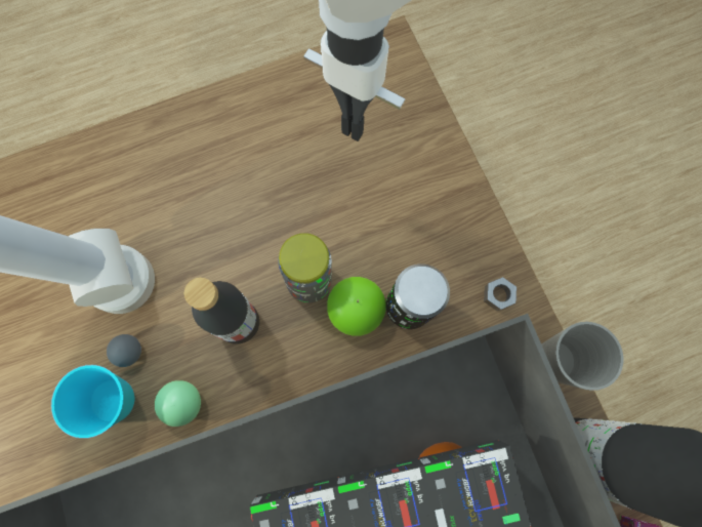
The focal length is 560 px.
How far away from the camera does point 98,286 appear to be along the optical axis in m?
0.66

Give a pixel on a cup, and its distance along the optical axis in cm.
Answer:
(585, 356), 74.6 cm

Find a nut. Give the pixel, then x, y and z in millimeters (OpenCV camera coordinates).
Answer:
(507, 289), at (217, 36, 785)

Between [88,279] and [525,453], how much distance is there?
23.11 inches

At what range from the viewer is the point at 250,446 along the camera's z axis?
73.7 cm

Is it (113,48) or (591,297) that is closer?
(591,297)

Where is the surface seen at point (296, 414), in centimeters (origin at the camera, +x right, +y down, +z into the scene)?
(-7.2, 19.9, 74.7)

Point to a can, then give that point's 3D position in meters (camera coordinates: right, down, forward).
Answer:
(417, 296), at (0.078, 0.039, 0.667)

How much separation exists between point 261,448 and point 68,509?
25.1cm

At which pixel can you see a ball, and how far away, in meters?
(123, 351), 0.720 meters

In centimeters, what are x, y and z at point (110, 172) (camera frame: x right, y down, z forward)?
(-35.1, -13.2, 81.8)

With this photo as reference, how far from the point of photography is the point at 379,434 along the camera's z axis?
0.74 metres

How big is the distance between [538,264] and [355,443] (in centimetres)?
90.3

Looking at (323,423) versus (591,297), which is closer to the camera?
(323,423)

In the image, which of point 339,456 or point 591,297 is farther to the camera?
point 591,297

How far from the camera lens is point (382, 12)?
353 mm

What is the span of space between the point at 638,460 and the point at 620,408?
0.96 m

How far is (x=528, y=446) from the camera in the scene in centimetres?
74.8

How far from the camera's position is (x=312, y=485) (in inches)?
25.49

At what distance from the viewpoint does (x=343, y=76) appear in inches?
18.30

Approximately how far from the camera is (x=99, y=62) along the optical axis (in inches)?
61.44
